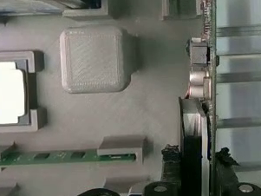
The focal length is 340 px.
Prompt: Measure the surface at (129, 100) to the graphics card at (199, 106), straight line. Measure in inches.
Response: 5.9 inches

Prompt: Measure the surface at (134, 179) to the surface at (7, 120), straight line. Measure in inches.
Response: 4.5 inches

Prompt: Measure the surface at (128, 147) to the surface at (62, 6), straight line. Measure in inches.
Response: 4.7 inches

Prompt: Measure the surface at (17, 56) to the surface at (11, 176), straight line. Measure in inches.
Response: 4.0 inches

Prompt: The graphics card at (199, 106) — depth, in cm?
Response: 14.8 centimeters

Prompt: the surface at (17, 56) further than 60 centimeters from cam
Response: No

